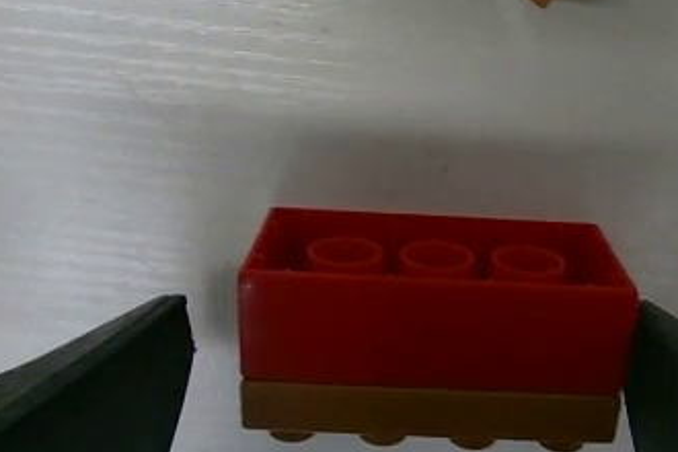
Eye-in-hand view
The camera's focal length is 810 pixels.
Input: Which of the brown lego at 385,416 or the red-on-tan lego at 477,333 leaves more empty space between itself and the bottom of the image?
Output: the red-on-tan lego
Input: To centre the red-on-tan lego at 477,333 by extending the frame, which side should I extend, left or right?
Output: right
